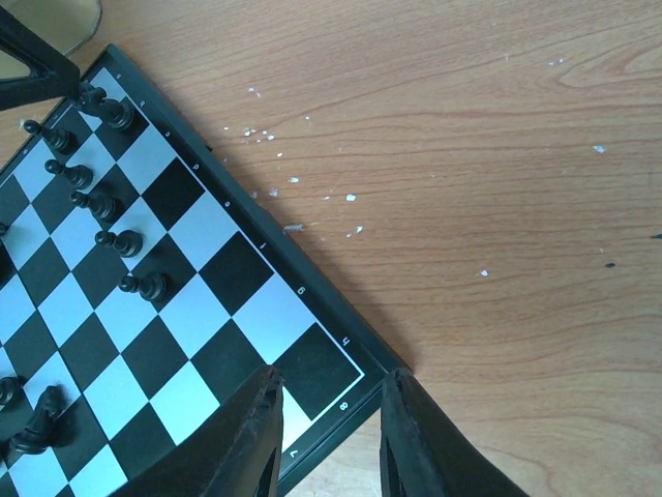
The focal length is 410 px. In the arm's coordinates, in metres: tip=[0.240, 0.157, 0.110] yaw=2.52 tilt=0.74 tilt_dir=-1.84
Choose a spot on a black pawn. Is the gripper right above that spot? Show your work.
Black pawn: pixel (79, 176)
Where the gripper would land: (403, 358)
Error right in the picture ≈ -0.186 m
Error up in the picture ≈ 0.103 m
Picture right, in the arm's axes = (cos(yaw), sin(yaw)) = (cos(2.52), sin(2.52)) = (-0.813, 0.582)
Picture up, in the arm's axes = (-sin(yaw), cos(yaw)) = (-0.582, -0.813)
Move = error right * picture right + error up * picture up = -0.186 * (-0.813, 0.582) + 0.103 * (-0.582, -0.813) = (0.091, -0.192) m
New position = tip + move = (0.240, 0.157) + (0.091, -0.192) = (0.331, -0.035) m
Length of the move = sqrt(0.091^2 + (-0.192)^2) = 0.212 m
Lined up (within 0.02 m)? 0.212 >= 0.02, so no
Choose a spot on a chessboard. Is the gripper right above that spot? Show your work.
Chessboard: pixel (143, 368)
Where the gripper would land: (403, 358)
Error right in the picture ≈ -0.134 m
Error up in the picture ≈ -0.006 m
Picture right, in the arm's axes = (cos(yaw), sin(yaw)) = (cos(2.52), sin(2.52)) = (-0.813, 0.582)
Picture up, in the arm's axes = (-sin(yaw), cos(yaw)) = (-0.582, -0.813)
Move = error right * picture right + error up * picture up = -0.134 * (-0.813, 0.582) + (-0.006) * (-0.582, -0.813) = (0.112, -0.073) m
New position = tip + move = (0.240, 0.157) + (0.112, -0.073) = (0.352, 0.084) m
Length of the move = sqrt(0.112^2 + (-0.073)^2) = 0.134 m
Lined up (within 0.02 m)? 0.134 >= 0.02, so no
